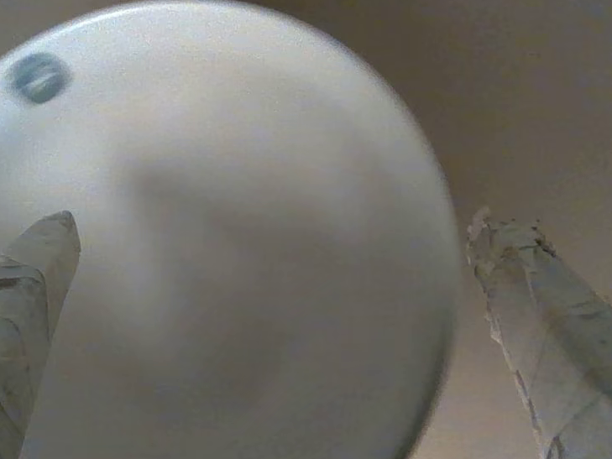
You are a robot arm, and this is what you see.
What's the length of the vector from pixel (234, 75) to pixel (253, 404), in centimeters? ~8.7 cm
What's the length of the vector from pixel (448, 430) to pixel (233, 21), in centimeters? ~12.2 cm
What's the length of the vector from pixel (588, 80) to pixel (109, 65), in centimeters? ~14.7 cm
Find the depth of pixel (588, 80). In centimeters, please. ~18.4 cm
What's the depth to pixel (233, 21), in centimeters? ~12.8 cm
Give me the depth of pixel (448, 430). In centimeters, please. ~15.4 cm
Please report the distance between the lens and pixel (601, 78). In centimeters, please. ~18.4 cm
